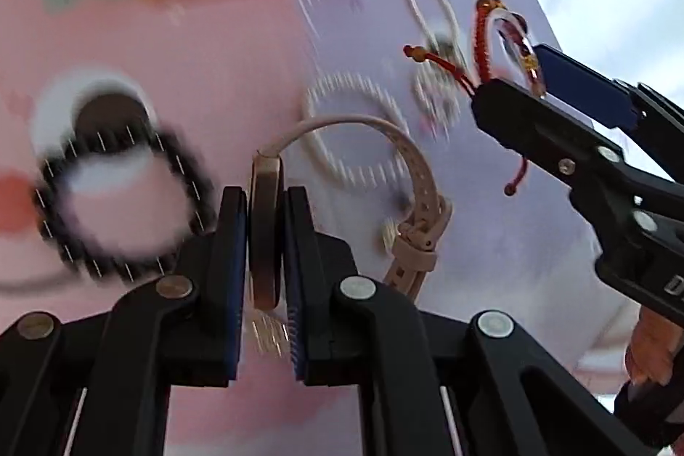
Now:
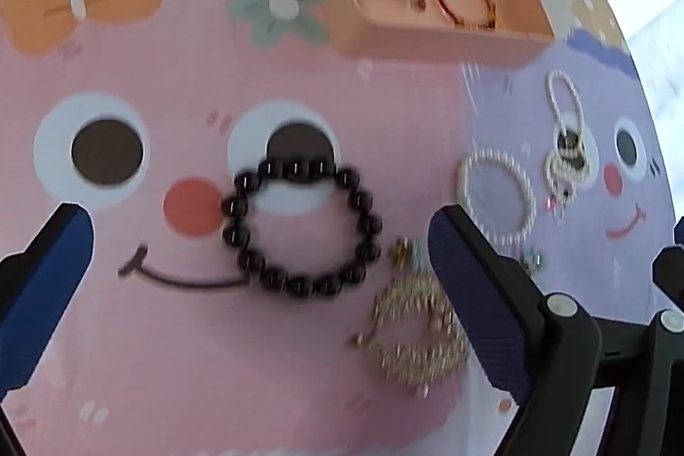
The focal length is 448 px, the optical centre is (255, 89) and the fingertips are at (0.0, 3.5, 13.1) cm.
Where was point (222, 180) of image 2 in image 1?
[31, 170]
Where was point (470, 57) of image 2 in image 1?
out of view
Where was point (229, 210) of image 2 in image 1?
[40, 202]
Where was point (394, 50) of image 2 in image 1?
out of view
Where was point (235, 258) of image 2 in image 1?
[57, 251]
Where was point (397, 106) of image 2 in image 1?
[217, 48]
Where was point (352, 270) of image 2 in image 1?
[186, 242]
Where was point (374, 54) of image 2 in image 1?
out of view
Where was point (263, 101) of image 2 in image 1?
[63, 74]
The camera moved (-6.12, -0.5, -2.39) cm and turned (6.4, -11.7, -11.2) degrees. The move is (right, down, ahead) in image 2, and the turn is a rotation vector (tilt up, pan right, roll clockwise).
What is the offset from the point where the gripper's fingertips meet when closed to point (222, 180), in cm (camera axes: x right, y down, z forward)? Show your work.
Match in image 1: (31, 170)
Lens distortion: too large to triangulate
Depth ~ 24.8 cm
Right of the camera = (x - centre x) * depth / focal length = (222 - 255) * 24.8 / 448 = -1.8 cm
Down from the camera = (y - centre y) * depth / focal length = (180 - 89) * 24.8 / 448 = 5.0 cm
Offset = (right, down, depth) - fingertips = (-1.8, 5.0, 24.8) - (0.0, 3.5, 13.1) = (-1.8, 1.5, 11.7) cm
Between the fingers? no
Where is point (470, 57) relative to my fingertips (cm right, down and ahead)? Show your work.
Match in image 1: out of view, so can't triangulate
Depth ~ 30.8 cm
Right of the camera ~ 16.2 cm
Down from the camera ~ -2.5 cm
Offset = (right, down, depth) - fingertips = (16.2, -2.5, 30.8) - (0.0, 3.5, 13.1) = (16.2, -6.0, 17.7) cm
Between the fingers? no
